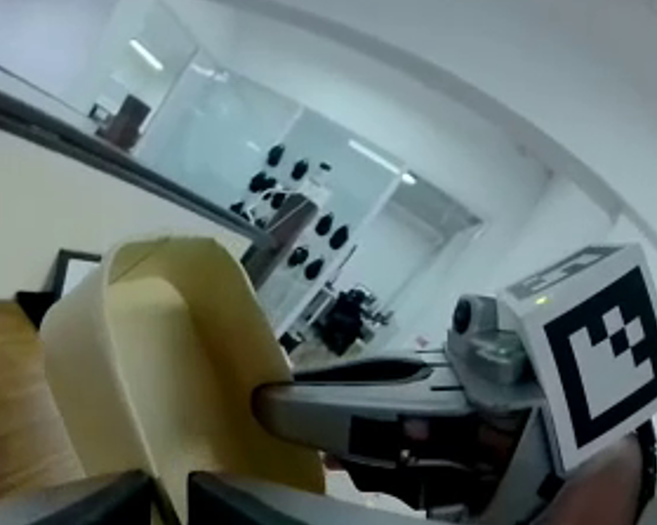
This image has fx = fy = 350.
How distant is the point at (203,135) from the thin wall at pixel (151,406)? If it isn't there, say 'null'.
Approx. 4.24 metres
